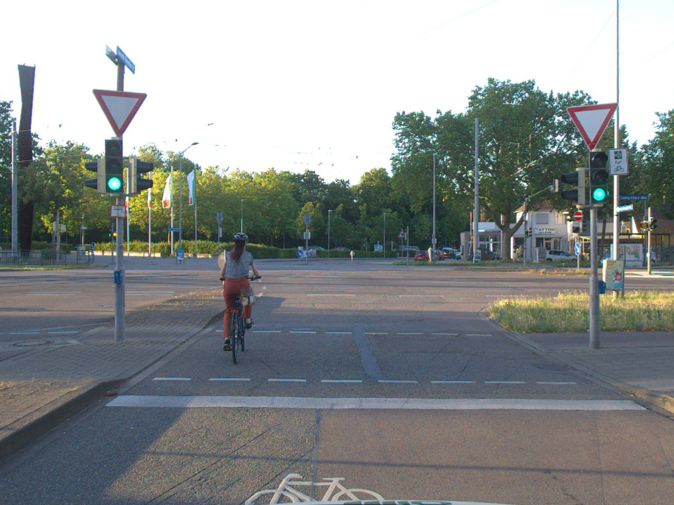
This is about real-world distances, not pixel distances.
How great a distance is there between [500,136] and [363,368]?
5450 centimetres

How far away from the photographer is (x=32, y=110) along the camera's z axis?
6798cm

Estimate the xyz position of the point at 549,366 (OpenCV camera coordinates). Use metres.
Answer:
(3.07, 1.57, 9.72)

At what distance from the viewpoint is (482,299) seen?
824 inches

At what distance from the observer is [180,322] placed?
13.7 metres

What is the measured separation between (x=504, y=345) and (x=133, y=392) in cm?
644

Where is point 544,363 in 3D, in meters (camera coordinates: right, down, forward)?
(3.06, 1.56, 9.94)

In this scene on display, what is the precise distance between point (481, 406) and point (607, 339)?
5.77 meters

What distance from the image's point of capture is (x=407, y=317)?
15.7 meters

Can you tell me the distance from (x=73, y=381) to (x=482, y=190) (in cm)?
6281

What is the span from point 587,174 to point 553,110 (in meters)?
10.4

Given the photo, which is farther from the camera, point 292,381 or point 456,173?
point 456,173

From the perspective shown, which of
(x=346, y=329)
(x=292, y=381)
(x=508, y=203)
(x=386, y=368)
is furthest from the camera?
(x=508, y=203)

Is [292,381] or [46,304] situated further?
[46,304]

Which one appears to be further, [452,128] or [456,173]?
[456,173]

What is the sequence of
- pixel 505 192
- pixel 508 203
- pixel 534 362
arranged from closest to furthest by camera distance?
pixel 534 362 → pixel 505 192 → pixel 508 203

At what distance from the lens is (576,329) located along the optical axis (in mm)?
13398

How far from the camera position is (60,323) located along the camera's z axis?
1458 centimetres

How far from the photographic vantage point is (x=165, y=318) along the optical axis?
14.0 metres

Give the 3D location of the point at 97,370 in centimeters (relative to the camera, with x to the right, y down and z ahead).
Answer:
(-304, 144, 877)

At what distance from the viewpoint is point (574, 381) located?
8.40 meters

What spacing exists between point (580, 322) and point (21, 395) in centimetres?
1067

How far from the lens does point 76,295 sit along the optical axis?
21739mm
